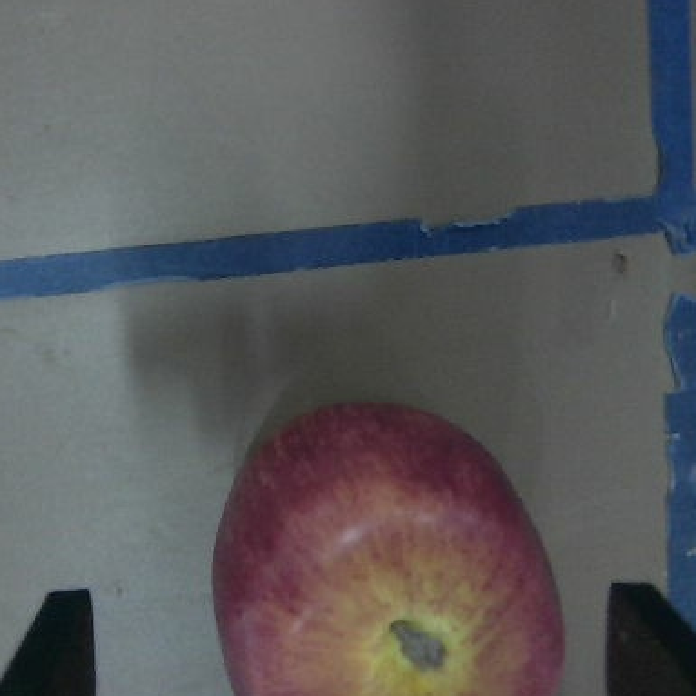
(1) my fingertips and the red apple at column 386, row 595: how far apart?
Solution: The fingertips are 0.009 m from the red apple at column 386, row 595.
